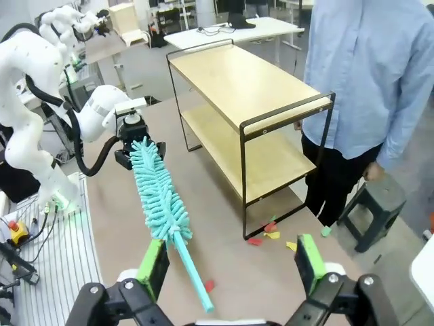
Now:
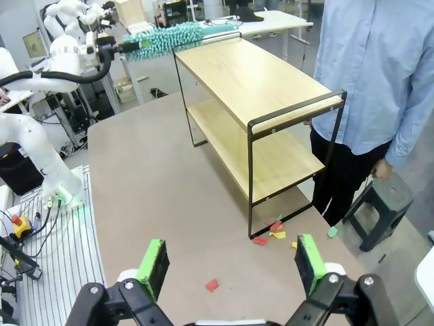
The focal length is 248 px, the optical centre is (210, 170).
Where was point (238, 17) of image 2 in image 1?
[230, 24]
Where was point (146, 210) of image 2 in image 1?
[142, 214]
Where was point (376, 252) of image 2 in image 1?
[371, 253]
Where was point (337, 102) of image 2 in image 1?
[326, 104]
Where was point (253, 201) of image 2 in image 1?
[247, 201]
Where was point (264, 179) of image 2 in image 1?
[257, 180]
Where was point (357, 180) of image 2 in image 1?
[349, 182]
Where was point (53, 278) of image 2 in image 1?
[51, 283]
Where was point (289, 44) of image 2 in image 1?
[281, 50]
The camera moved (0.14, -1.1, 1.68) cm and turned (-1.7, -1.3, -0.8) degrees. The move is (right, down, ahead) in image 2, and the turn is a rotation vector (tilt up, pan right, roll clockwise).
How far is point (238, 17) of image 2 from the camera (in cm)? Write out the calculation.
Same point in image 1: (230, 24)
Lens distortion: too large to triangulate
Depth ≈ 186.4 cm
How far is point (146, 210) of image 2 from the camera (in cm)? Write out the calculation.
Same point in image 1: (142, 214)
Lens distortion: small
Corrected for the turn = (142, 214) rotated by (1.7, 1.3, 0.8) degrees = (148, 205)
Parallax in y = 205 - 210 = -5 px, too small to triangulate
Depth ≈ 72.7 cm
